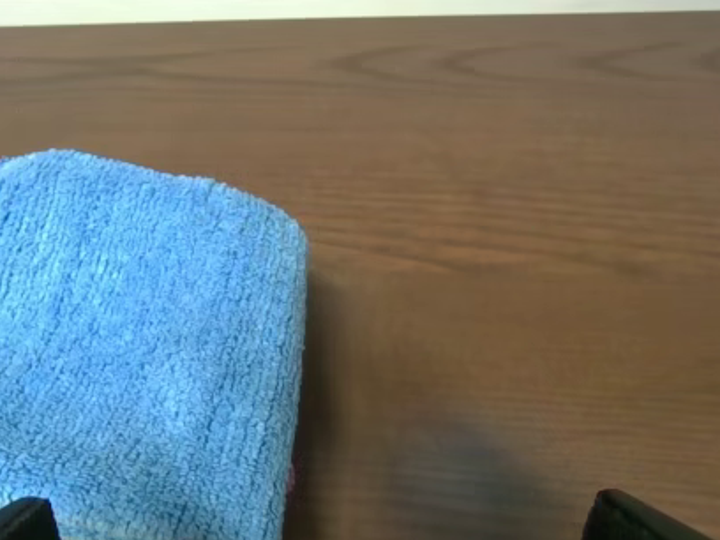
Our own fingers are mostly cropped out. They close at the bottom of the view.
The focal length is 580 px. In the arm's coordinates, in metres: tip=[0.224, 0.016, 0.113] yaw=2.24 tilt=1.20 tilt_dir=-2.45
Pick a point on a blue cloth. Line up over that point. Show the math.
Blue cloth: pixel (55, 360)
Going straight down, the gripper lands: below the image
Offset right in the image: about -0.074 m
Offset up in the image: about 0.063 m
Image right, in the arm's axes = (cos(yaw), sin(yaw)) = (cos(2.24), sin(2.24)) = (-0.620, 0.784)
Image up, in the arm's axes = (-sin(yaw), cos(yaw)) = (-0.784, -0.620)
Move = offset right * image right + offset up * image up = -0.074 * (-0.620, 0.784) + 0.063 * (-0.784, -0.620) = (-0.004, -0.097) m
New position = tip + move = (0.224, 0.016) + (-0.004, -0.097) = (0.220, -0.081) m
Distance to move = sqrt((-0.004)^2 + (-0.097)^2) = 0.097 m
Lined up before the move (within 0.02 m)? 0.097 >= 0.02, so no
